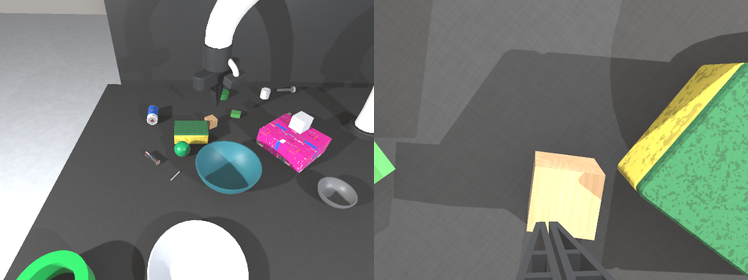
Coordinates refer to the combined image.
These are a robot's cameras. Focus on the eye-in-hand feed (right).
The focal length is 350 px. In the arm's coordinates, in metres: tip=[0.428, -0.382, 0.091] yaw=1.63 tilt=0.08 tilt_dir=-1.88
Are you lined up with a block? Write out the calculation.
Block: pixel (565, 193)
Spot straight below the gripper: (543, 188)
Gap right in the image ≈ 0.009 m
Gap up in the image ≈ -0.003 m
Image right, in the arm's axes = (cos(yaw), sin(yaw)) = (cos(1.63), sin(1.63)) = (-0.059, 0.998)
Image up, in the arm's axes = (-sin(yaw), cos(yaw)) = (-0.998, -0.059)
Move = gap right × image right + gap up × image up = 0.009 × (-0.059, 0.998) + (-0.003) × (-0.998, -0.059) = (0.002, 0.009) m
New position = tip + move = (0.428, -0.382) + (0.002, 0.009) = (0.430, -0.373) m
Distance to move = √(0.002² + 0.009²) = 0.009 m
Lined up (within 0.02 m)? 0.009 < 0.02, so yes
